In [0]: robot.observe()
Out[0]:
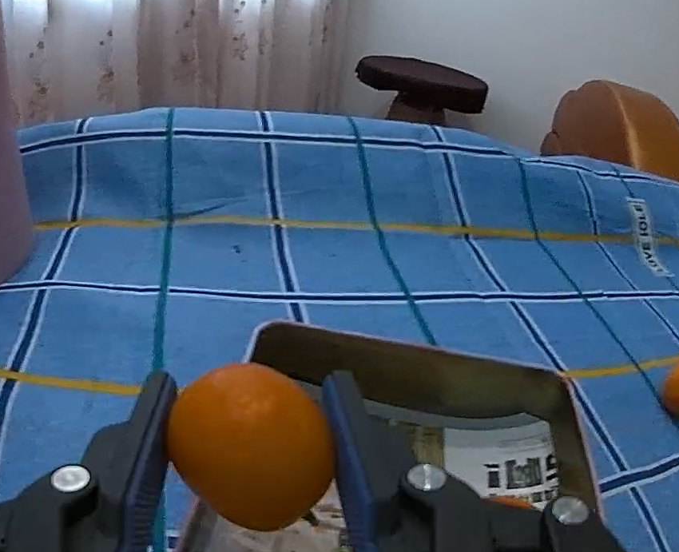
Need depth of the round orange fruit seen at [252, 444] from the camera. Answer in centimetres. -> 9.1 cm
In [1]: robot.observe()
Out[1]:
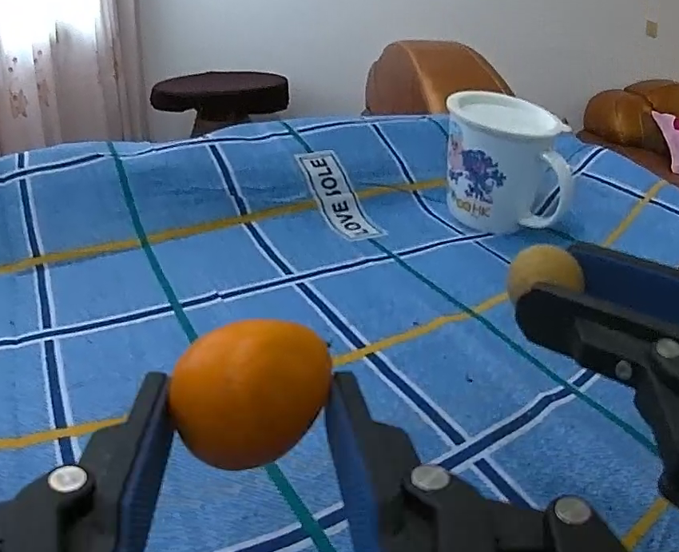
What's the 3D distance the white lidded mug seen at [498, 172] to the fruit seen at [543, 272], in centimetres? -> 23.7 cm
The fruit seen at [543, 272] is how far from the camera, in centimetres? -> 14.1 cm
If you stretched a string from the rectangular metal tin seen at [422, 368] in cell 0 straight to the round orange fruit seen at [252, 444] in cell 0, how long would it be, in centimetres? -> 13.7 cm
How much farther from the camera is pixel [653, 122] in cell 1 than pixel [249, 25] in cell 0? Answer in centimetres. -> 40.5 cm
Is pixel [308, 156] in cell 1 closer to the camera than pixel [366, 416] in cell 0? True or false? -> false
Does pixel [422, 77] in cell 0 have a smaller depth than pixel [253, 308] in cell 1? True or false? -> false
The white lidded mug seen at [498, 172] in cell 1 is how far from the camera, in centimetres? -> 35.7 cm
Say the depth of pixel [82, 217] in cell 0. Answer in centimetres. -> 32.6 cm
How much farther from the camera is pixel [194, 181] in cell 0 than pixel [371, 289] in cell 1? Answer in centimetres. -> 4.9 cm
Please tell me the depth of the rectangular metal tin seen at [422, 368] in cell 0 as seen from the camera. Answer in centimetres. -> 21.7 cm
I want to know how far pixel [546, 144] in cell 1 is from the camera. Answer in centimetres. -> 34.2 cm
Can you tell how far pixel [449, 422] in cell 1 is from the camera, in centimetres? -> 21.0 cm
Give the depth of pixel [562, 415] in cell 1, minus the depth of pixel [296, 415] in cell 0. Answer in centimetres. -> 11.3 cm
